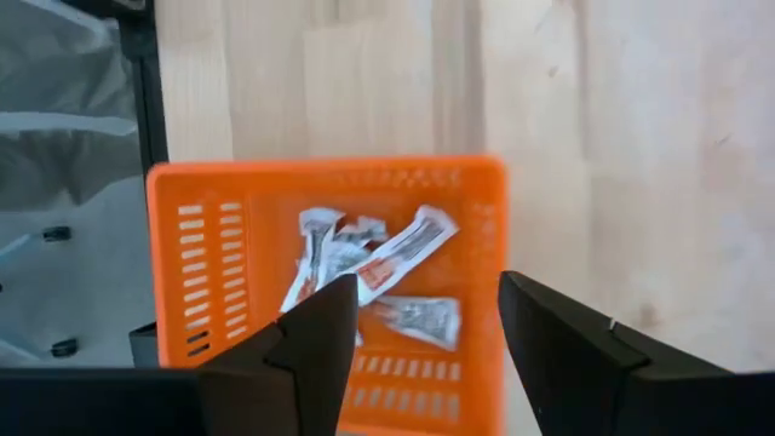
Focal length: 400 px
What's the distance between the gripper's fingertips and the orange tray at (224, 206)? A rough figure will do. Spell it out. Fourteen centimetres.
